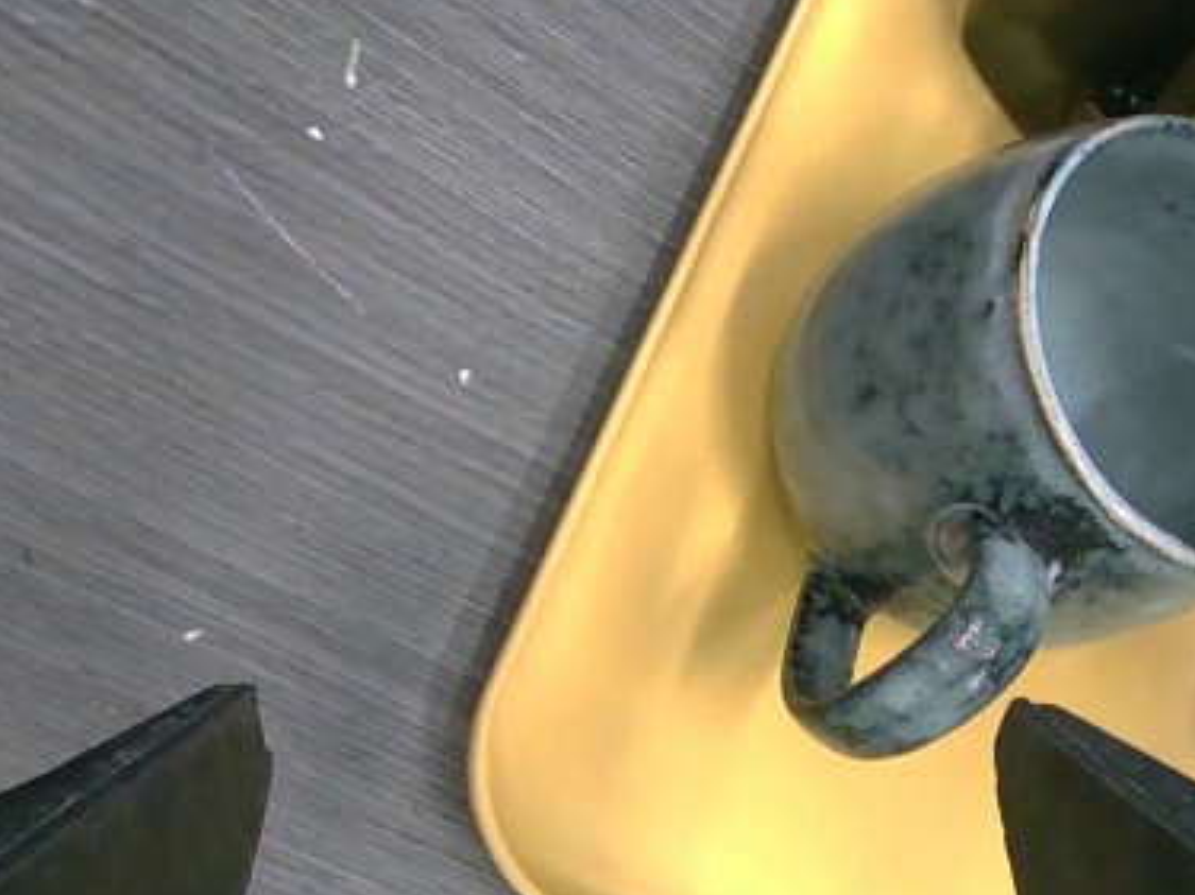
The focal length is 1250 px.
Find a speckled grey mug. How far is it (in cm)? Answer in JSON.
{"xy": [1018, 412], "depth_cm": 19.4}
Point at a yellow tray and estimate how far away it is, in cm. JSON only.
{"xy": [658, 804], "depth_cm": 25.0}
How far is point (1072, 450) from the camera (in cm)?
19.2
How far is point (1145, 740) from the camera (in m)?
0.299
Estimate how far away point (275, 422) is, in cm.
23.3
